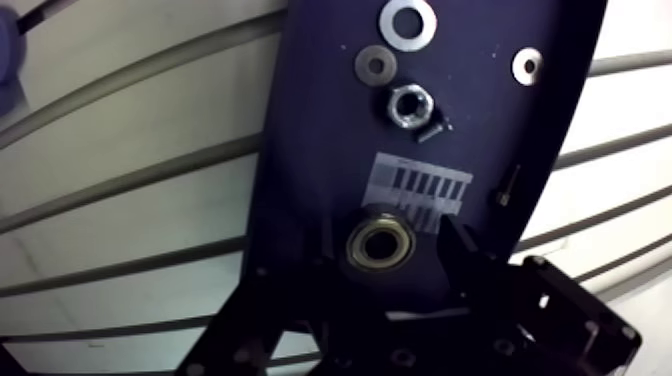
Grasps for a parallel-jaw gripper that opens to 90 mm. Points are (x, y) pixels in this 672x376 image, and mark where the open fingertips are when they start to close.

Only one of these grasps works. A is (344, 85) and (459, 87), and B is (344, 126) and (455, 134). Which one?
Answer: A

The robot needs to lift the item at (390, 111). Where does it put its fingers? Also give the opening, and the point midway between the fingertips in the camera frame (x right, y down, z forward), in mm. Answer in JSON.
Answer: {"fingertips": [[369, 135], [437, 67]], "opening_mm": 42, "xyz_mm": [35, -38, 157]}

